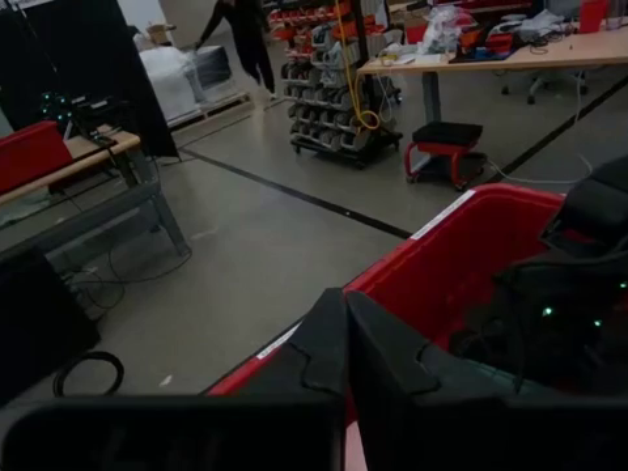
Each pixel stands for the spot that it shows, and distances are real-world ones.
<question>distance point column 4, row 398 and point column 257, row 246
Use a full sentence.</question>
<answer>The direct distance between point column 4, row 398 and point column 257, row 246 works out to 1.58 meters.</answer>
<question>I want to know how far point column 217, row 355 is from the camera. Use a full sentence.</question>
<answer>By my estimate, point column 217, row 355 is 2.07 meters from the camera.</answer>
<question>Depth to point column 132, row 238, please. Use a full sentence.</question>
<answer>The z-distance from the camera to point column 132, row 238 is 2.95 meters.</answer>
<question>the depth at point column 257, row 246? Use a full sentence.</question>
<answer>From where the picture was taken, point column 257, row 246 is about 2.82 meters away.</answer>
<question>Is point column 4, row 398 set back farther from the camera than point column 332, row 152? (yes/no)</question>
<answer>No.</answer>
<question>the depth at point column 134, row 385? Use a full sentence.</question>
<answer>The distance from the camera to point column 134, row 385 is 2.02 meters.</answer>
<question>Say the depth of point column 242, row 331. Tell me briefly.</question>
<answer>Point column 242, row 331 is at a depth of 2.17 meters.</answer>
